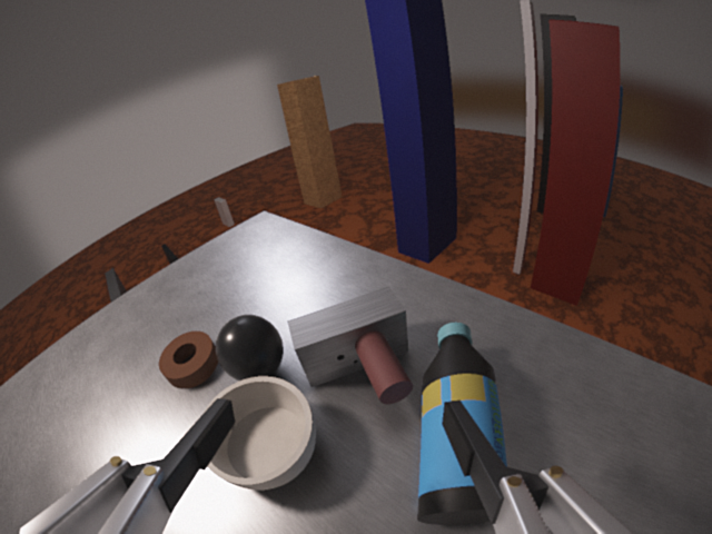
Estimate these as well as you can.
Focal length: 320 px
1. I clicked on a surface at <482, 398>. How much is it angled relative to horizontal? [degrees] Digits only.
24
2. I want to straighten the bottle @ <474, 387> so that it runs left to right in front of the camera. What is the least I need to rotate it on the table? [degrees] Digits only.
82
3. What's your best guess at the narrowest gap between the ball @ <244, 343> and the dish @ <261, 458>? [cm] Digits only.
1
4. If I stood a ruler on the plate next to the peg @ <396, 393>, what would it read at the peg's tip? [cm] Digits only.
6
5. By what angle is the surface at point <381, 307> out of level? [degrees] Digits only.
0
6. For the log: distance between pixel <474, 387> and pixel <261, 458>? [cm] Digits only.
17
